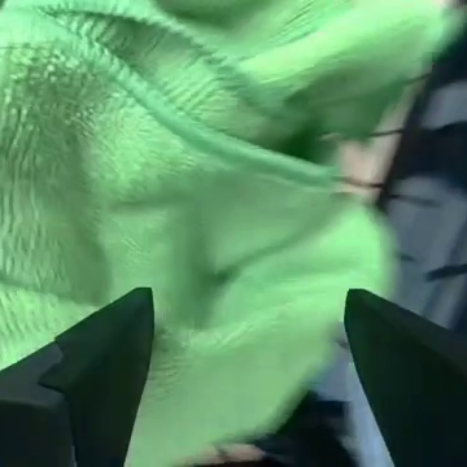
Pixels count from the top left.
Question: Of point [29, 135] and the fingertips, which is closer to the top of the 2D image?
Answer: point [29, 135]

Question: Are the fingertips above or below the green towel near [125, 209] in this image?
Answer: below

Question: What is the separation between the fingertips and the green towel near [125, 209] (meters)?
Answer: 0.04

